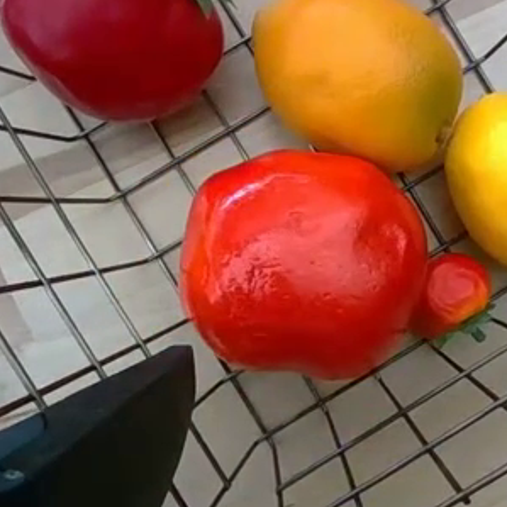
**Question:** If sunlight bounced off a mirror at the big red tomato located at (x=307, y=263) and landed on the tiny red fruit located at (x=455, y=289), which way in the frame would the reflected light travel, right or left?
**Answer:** right

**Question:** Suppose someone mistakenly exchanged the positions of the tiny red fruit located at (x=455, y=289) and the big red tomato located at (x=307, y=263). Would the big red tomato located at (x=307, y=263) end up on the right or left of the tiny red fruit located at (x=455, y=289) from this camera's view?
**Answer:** right

